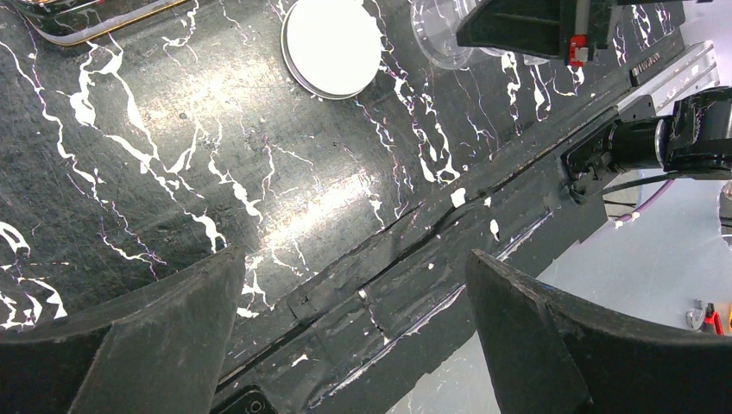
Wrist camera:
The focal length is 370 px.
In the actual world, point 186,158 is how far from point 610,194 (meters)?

0.509

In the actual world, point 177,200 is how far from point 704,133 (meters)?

0.491

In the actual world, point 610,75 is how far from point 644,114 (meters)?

0.083

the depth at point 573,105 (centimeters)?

45.3

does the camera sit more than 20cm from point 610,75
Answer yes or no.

yes

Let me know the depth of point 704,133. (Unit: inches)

14.5

